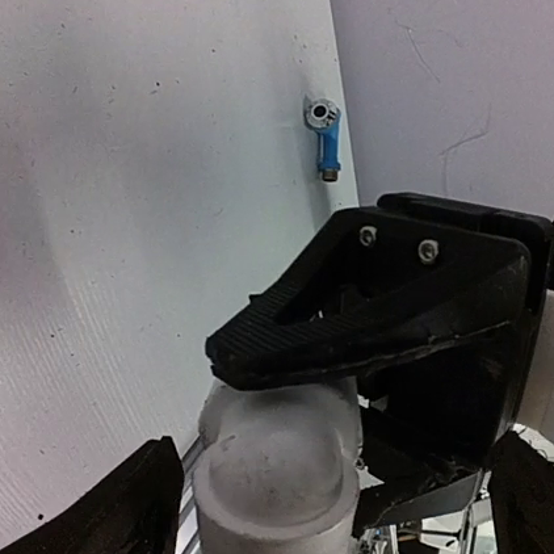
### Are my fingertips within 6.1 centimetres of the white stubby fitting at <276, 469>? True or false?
true

